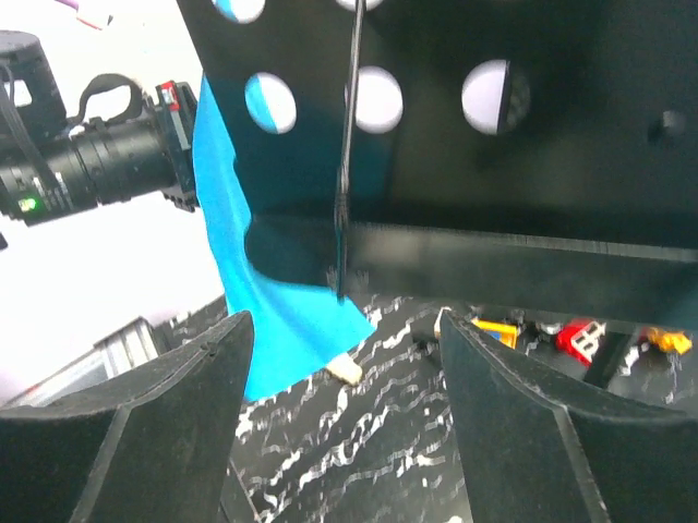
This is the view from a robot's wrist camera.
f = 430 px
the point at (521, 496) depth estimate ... 0.079 metres
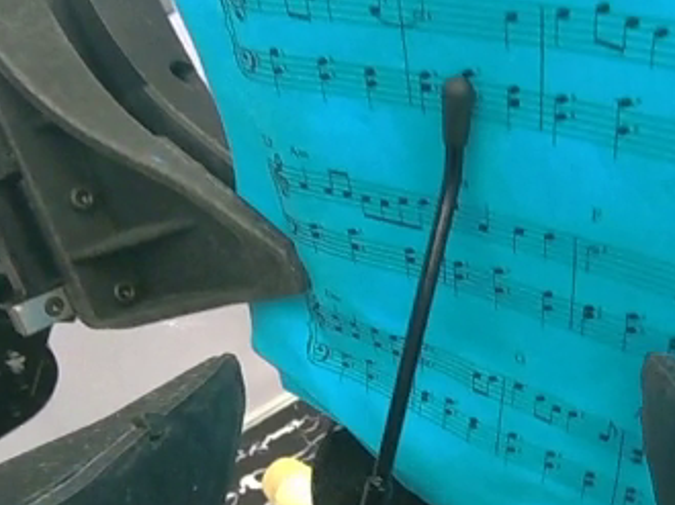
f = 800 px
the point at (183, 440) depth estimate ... 0.120 metres
